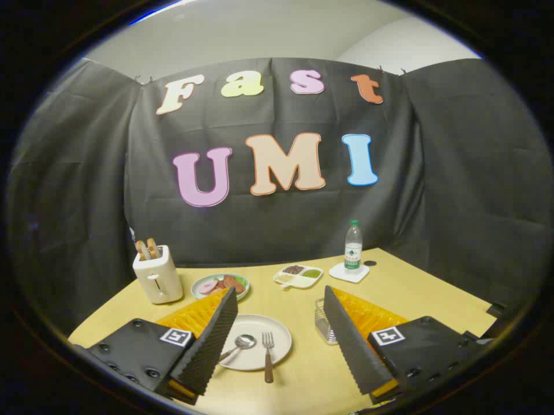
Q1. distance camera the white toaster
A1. 0.456 metres

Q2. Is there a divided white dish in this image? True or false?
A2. true

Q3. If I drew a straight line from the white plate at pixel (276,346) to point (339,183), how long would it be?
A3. 0.799 metres

